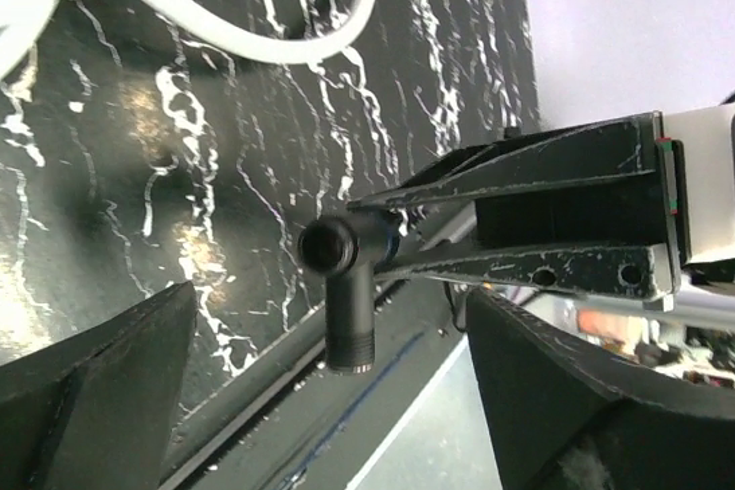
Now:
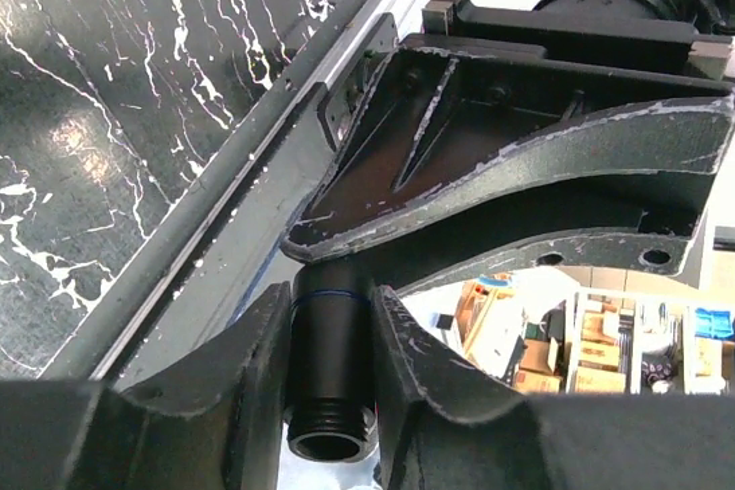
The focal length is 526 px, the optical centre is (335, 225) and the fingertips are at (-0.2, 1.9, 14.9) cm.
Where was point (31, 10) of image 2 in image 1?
[257, 149]
